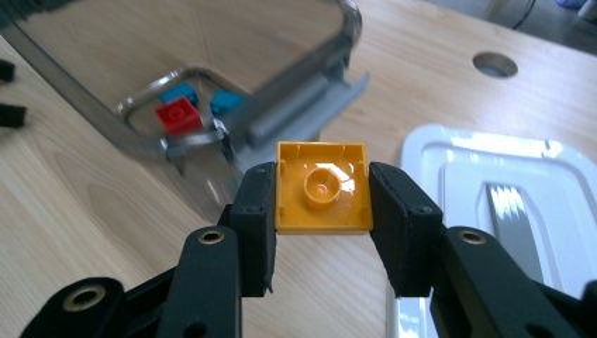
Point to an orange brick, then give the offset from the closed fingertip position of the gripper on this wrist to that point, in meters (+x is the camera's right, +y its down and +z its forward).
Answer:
(321, 190), offset (-0.001, -0.001, -0.011)

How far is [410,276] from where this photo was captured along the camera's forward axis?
7.7 centimetres

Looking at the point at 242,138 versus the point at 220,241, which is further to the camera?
the point at 242,138

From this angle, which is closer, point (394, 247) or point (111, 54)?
point (394, 247)

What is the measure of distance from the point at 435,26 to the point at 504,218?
0.937ft

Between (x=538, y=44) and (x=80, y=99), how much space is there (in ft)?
1.58

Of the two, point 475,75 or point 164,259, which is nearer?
point 164,259

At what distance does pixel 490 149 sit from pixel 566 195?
6.7cm

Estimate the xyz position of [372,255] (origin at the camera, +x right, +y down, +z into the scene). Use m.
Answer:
(0.057, 0.065, 0.231)

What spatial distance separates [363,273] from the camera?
22.4 centimetres

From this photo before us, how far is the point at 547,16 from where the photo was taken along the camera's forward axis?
5.134ft

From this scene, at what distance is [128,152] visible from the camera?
131mm

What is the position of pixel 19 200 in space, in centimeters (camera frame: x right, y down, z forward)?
(-24.1, 2.7, 26.3)

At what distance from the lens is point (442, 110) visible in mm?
316

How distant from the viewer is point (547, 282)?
0.690 feet

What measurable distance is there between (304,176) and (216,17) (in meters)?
0.26

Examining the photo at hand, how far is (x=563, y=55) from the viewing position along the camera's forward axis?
1.196 feet

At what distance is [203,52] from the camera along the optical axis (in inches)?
13.69
